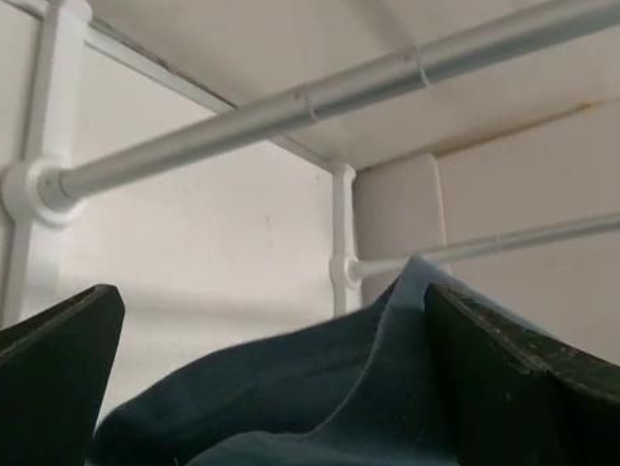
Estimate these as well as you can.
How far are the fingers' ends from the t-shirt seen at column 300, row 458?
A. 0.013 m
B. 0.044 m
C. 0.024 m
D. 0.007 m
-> B. 0.044 m
